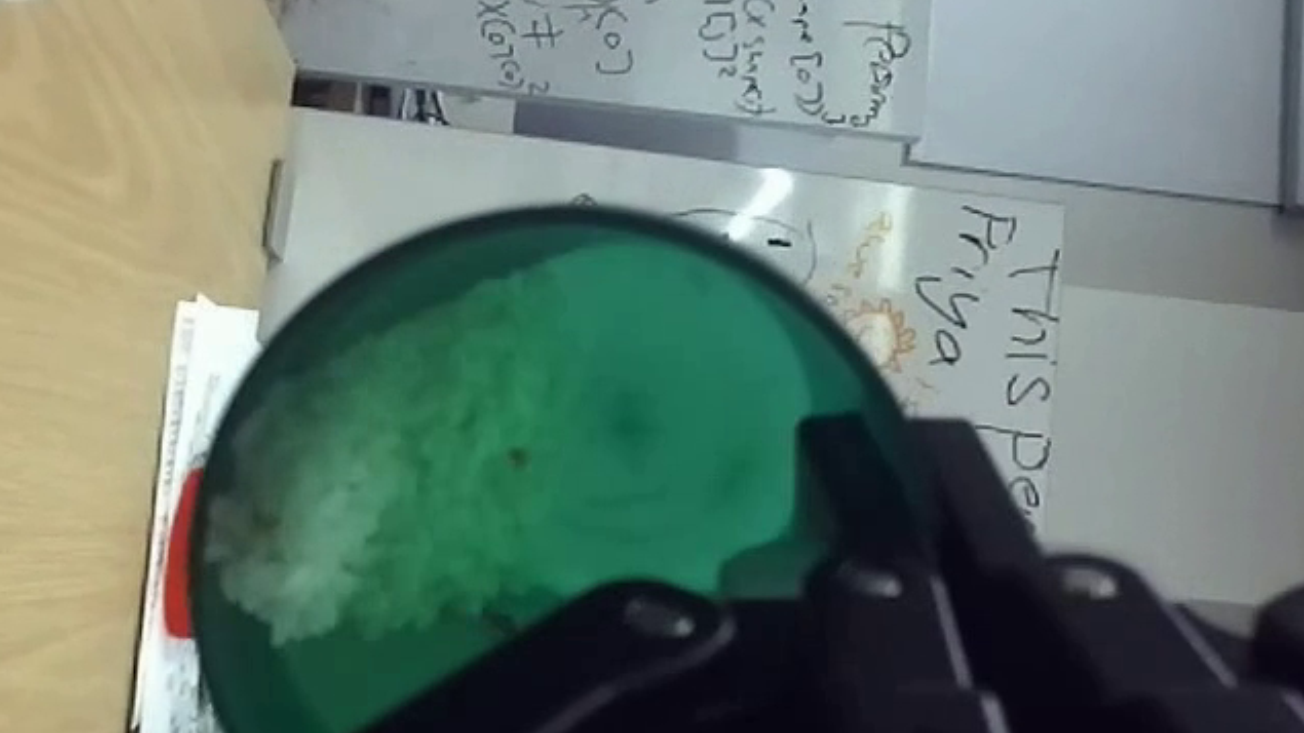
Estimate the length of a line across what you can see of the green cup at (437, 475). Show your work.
Real span: about 7.5 cm
Opposite edges: (194, 565), (840, 328)
Apparent span = sqrt((840 - 194)^2 + (565 - 328)^2) = 688 px
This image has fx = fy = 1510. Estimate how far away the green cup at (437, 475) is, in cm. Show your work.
Depth = focal length * real span / apparent span = 1510 * 7.5 / 688 = 16.5 cm
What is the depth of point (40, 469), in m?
0.56
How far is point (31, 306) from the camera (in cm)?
52.7
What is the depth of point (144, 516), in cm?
72.4
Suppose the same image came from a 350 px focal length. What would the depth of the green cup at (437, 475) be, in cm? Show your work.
Depth = focal length * real span / apparent span = 350 * 7.5 / 688 = 3.8 cm
